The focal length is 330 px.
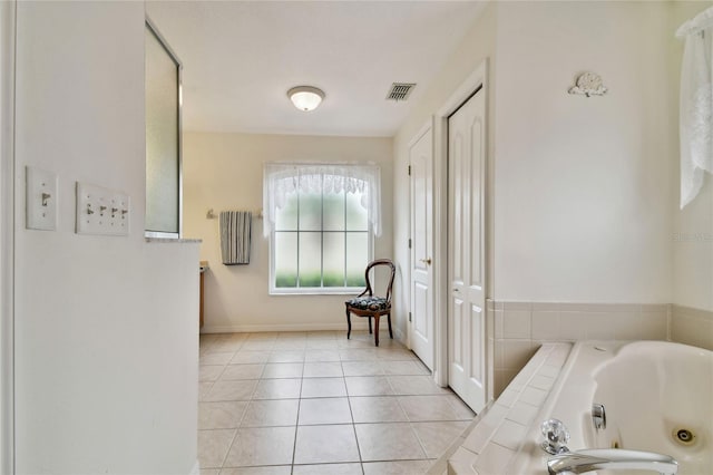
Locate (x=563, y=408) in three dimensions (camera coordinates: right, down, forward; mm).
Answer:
(717, 593, 1162)

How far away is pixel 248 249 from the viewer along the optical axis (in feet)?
13.7

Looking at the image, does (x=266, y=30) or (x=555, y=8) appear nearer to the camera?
(x=555, y=8)

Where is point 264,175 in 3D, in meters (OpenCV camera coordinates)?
(-1.15, -0.77, 4.18)

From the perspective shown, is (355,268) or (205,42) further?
(355,268)

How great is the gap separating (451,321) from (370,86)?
2.13m

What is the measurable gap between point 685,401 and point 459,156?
69.0 inches

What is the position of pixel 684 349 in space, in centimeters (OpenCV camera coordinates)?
(153, 52, 156)

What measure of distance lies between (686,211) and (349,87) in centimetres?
251

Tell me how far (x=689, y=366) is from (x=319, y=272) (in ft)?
11.6

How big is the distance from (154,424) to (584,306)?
2.08 metres

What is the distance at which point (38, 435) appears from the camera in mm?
685

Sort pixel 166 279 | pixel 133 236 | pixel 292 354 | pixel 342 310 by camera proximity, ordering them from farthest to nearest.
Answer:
pixel 342 310 → pixel 292 354 → pixel 166 279 → pixel 133 236

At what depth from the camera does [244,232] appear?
13.6 feet

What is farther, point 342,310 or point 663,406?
point 342,310

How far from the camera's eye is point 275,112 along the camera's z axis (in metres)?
3.58

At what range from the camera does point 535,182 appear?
1.82m

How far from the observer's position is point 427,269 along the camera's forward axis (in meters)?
2.99

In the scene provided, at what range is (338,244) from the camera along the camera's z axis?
4.45m

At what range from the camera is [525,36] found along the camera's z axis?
180 cm

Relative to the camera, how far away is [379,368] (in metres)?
3.01

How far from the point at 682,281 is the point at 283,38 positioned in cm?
279

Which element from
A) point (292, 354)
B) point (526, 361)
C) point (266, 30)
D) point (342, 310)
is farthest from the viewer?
point (342, 310)
